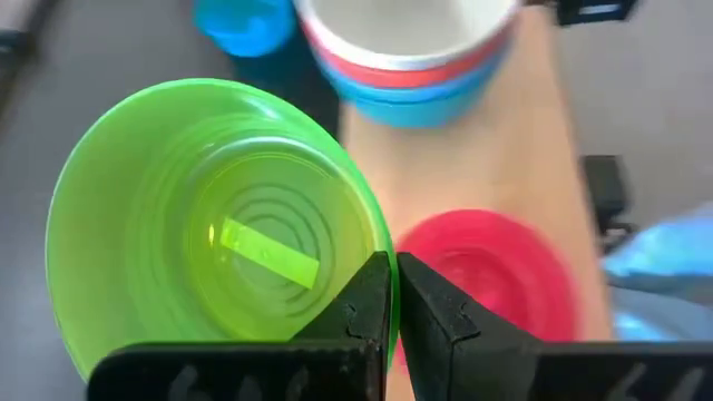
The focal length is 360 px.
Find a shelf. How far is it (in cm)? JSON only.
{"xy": [469, 162], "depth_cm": 30.3}
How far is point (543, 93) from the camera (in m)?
0.316
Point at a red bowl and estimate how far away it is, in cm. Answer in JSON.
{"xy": [419, 76], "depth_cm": 21.8}
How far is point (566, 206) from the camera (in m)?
0.273
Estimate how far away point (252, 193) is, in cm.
14.4
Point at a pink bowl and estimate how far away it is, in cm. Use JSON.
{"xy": [490, 273], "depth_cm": 26.0}
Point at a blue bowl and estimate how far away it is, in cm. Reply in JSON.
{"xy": [435, 108], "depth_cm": 25.1}
